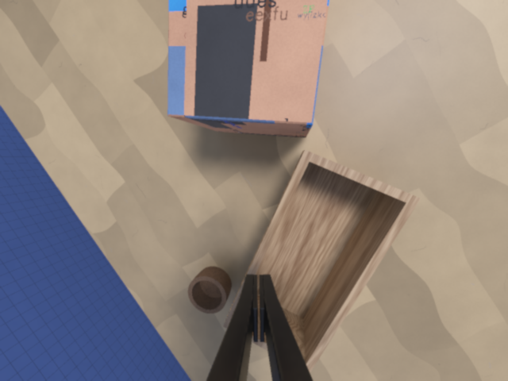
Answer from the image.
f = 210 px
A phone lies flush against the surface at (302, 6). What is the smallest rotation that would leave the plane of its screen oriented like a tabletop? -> Roughly 0 deg
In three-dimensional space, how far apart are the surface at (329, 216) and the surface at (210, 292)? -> Roughly 14 centimetres
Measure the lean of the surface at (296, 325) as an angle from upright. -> Roughly 0 deg
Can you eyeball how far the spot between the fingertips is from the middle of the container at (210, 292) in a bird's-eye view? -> Roughly 8 centimetres
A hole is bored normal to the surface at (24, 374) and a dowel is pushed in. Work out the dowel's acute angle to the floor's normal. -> Roughly 90 deg
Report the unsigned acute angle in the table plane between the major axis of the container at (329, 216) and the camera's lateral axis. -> Roughly 67 deg
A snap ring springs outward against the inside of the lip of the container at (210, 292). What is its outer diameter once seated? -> Roughly 3 centimetres
